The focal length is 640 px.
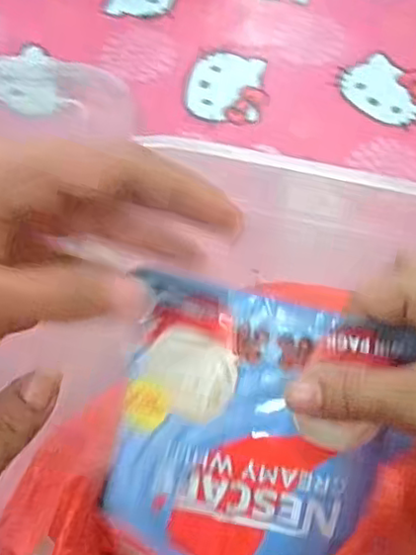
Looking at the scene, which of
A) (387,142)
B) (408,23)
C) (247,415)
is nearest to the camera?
(247,415)

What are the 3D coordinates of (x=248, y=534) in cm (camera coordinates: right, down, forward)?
(1.7, 11.0, 26.2)

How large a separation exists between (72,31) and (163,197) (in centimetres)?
48.7

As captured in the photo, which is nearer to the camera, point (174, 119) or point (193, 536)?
point (193, 536)

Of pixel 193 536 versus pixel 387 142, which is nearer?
pixel 193 536

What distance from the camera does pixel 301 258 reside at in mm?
464

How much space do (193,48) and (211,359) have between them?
45.4 centimetres

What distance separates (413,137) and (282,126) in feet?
0.39

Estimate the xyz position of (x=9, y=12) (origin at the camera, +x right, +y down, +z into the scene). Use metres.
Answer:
(-0.184, -0.249, 0.689)

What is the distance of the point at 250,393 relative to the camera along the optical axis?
0.25 meters

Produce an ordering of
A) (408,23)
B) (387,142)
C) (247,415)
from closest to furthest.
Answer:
1. (247,415)
2. (387,142)
3. (408,23)

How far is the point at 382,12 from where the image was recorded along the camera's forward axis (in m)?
0.64

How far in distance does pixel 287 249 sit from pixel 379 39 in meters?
0.28

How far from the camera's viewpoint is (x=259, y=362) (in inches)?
9.85

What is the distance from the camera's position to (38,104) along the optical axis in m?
0.62

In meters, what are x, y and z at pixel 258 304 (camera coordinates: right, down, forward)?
(0.020, 0.011, 0.248)

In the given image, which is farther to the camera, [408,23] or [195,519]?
[408,23]

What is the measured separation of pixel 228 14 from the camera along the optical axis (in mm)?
650

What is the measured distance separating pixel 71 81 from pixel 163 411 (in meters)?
0.44

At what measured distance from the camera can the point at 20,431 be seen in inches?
10.12

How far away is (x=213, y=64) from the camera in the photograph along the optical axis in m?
0.62

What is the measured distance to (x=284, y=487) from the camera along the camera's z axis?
0.843ft

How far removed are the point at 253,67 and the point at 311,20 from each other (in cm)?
8.2
